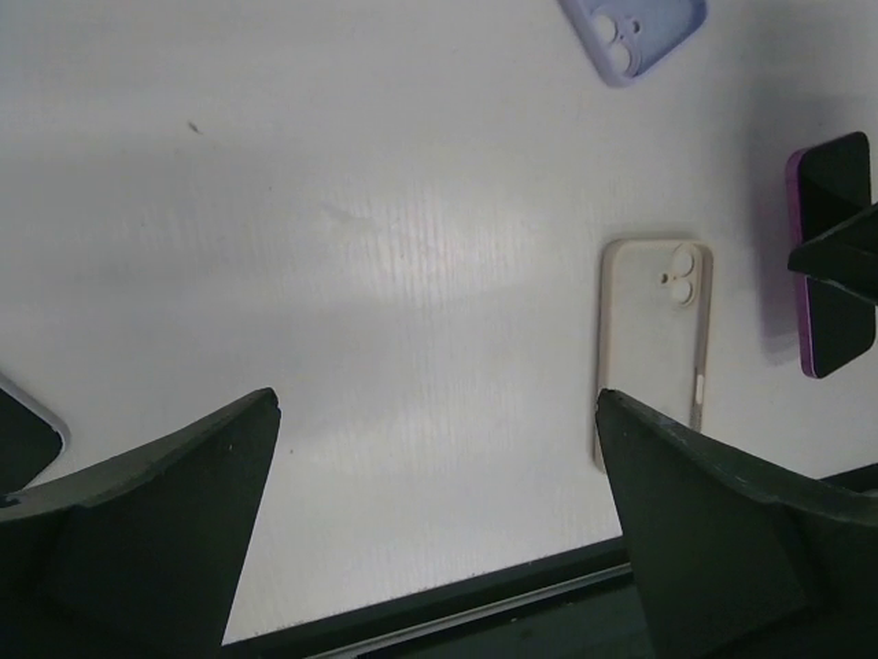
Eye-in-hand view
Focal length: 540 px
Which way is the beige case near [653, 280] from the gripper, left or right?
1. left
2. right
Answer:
2. right
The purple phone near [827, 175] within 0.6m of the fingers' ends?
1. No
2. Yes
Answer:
2. Yes
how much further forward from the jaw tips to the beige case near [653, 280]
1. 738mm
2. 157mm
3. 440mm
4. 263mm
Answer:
2. 157mm
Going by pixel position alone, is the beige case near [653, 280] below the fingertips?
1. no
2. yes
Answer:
1. no
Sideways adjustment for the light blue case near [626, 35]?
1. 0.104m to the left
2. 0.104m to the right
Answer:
2. 0.104m to the right
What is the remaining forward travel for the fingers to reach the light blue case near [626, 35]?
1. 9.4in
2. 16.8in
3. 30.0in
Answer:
1. 9.4in
